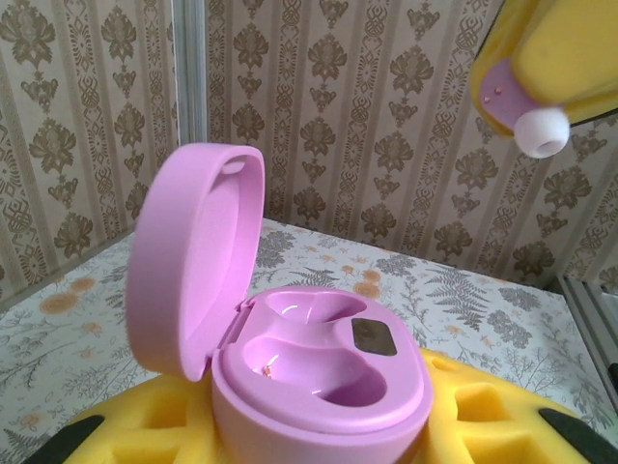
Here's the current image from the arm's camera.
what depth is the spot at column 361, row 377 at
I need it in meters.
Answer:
0.067 m
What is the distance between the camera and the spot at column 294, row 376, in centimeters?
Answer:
6.9 cm
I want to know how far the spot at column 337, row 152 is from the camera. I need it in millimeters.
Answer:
691 mm
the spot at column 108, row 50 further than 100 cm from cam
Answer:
no
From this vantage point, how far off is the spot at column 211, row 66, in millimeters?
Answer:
697 mm
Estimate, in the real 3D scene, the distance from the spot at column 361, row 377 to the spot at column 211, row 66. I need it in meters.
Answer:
0.740 m
